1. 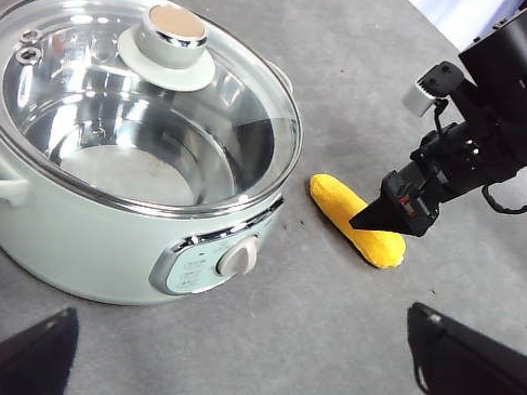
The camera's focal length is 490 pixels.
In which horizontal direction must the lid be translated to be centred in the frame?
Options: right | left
right
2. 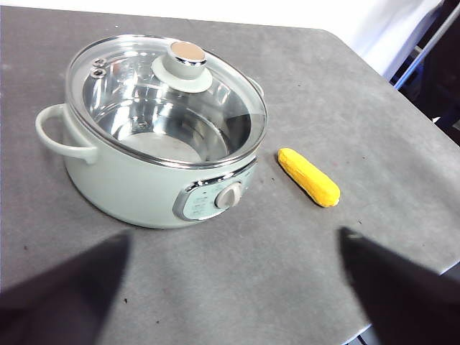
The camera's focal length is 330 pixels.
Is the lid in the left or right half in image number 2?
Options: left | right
left
